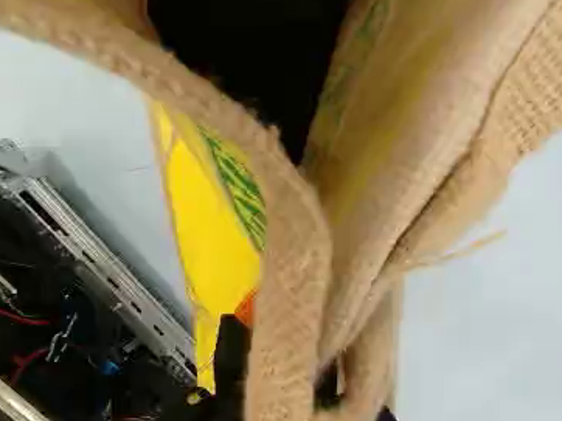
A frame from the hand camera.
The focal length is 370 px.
viewer distance to the spot at <475, 314> ... 642 millimetres
estimated depth of the spot at <145, 264> ... 611 millimetres
the spot at <202, 400> depth (from camera) ... 122 millimetres
distance camera to the spot at <104, 213> ... 591 millimetres
distance from the spot at <134, 112> to the spot at <475, 314> ... 652 millimetres
